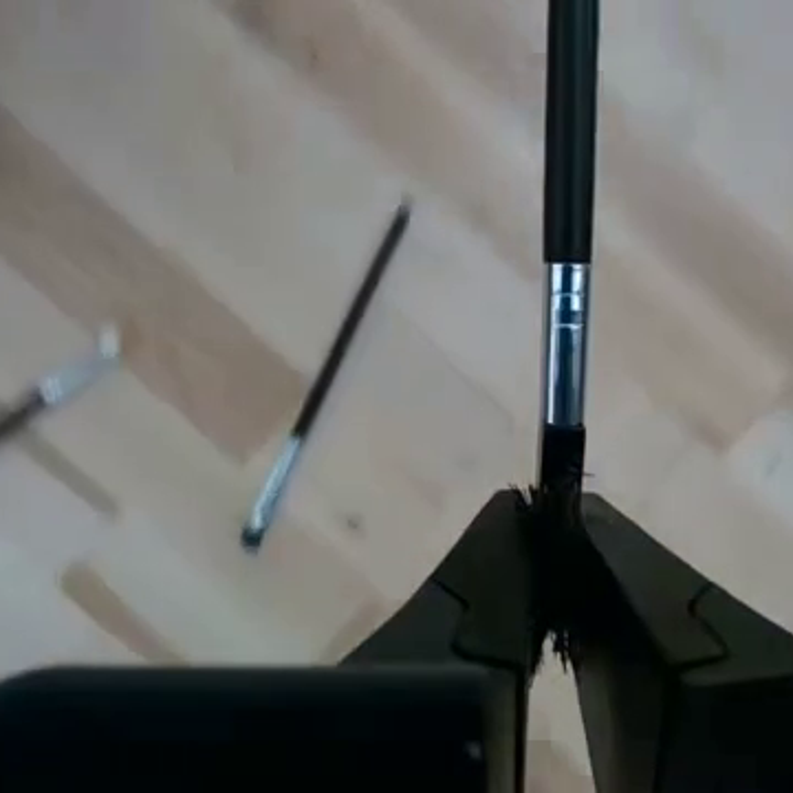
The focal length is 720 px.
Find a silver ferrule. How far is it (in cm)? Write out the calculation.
Position in the image: (565, 305)
Opposite edges: (563, 426), (568, 263)
Apparent span = √((568 - 563)² + (426 - 263)²) = 163 px
Actual span ≈ 2.2 cm
Depth = focal length · actual span / apparent span = 720 · 2.2 / 163 = 9.7 cm
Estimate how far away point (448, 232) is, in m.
0.29
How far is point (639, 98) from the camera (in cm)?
29.2
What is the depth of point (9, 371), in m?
0.29
